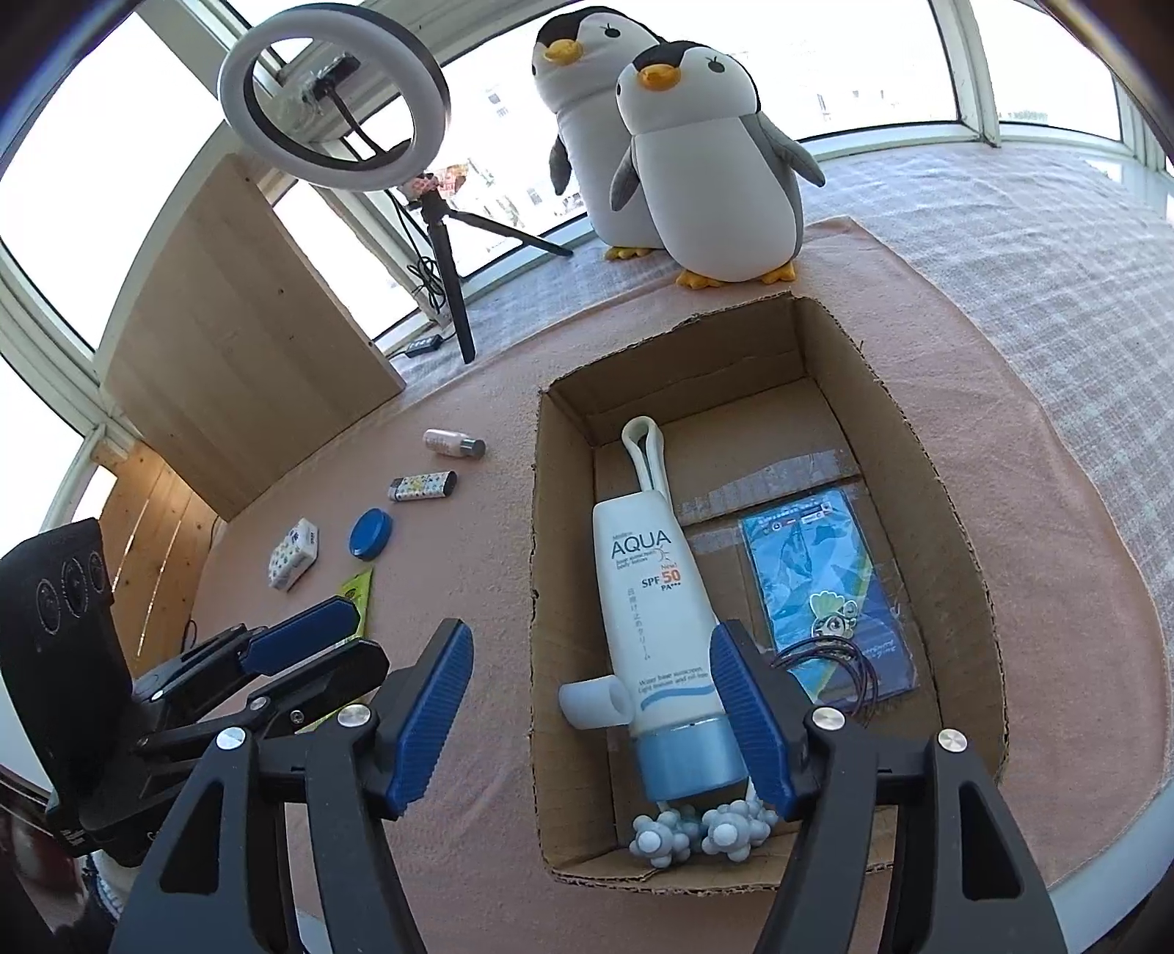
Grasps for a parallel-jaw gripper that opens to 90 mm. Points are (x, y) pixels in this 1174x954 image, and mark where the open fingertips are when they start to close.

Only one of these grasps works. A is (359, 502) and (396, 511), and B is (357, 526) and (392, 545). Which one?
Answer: B

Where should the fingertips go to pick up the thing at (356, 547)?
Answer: [[357, 579], [377, 500]]

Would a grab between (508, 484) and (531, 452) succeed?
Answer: No

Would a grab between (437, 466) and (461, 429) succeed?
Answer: Yes

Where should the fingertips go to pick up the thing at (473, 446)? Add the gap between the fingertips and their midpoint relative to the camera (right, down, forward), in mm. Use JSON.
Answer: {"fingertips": [[444, 472], [467, 426]], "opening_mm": 50, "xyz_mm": [-119, -54, 388]}

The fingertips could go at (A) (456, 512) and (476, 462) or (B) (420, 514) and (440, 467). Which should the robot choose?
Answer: B

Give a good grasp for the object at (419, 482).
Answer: [[414, 511], [429, 471]]

